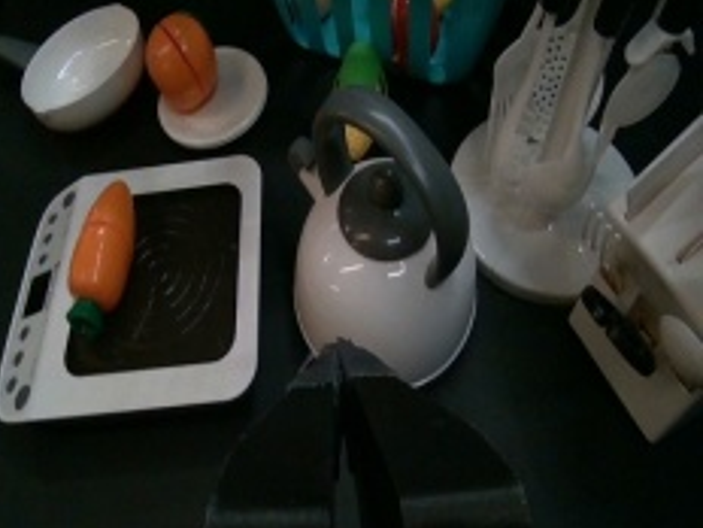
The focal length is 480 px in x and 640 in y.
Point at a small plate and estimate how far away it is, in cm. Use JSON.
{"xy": [240, 104], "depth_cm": 41.2}
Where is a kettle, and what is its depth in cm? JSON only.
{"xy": [386, 241], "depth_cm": 26.6}
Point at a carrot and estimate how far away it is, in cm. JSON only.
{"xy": [104, 244], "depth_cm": 30.9}
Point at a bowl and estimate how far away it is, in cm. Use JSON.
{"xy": [80, 65], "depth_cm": 46.9}
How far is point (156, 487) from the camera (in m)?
0.282
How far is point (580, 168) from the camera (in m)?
0.281
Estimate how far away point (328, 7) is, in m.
0.407
